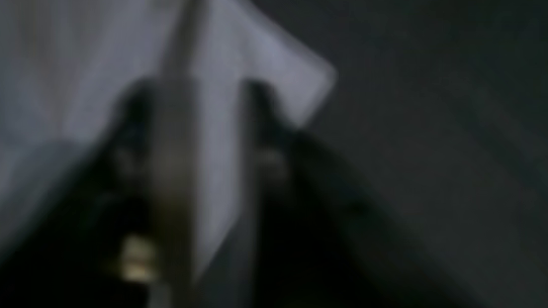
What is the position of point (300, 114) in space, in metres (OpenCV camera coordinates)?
(0.011, -0.018, 0.255)

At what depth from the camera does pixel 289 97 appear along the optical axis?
253 millimetres

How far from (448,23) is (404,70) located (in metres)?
0.032

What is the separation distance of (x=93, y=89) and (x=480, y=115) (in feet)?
0.623

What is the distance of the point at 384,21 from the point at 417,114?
1.86 inches

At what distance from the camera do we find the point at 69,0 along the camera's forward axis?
0.202 metres

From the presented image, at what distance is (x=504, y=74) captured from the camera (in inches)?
11.48

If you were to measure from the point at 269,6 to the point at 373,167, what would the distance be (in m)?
0.090

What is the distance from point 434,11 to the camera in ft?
0.904

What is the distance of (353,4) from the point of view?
261mm

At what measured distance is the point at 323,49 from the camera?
0.845ft

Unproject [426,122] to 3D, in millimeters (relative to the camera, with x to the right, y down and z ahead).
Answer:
(72, -15, 279)

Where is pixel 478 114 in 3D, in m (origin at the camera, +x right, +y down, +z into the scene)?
(0.100, -0.019, 0.289)

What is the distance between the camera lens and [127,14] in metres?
0.210

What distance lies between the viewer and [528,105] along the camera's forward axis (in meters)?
0.298

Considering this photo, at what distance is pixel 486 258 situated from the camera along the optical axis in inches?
11.72
